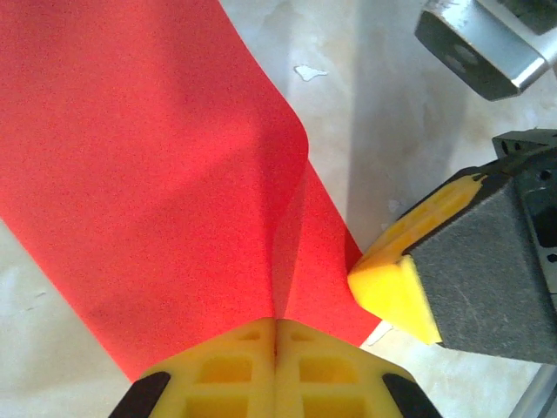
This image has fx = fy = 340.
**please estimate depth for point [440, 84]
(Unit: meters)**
0.188

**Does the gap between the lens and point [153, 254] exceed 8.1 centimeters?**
Yes

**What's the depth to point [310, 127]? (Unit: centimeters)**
14.4

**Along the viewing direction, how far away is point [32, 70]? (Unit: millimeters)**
98

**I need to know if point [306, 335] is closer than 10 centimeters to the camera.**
Yes

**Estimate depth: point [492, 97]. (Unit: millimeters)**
119

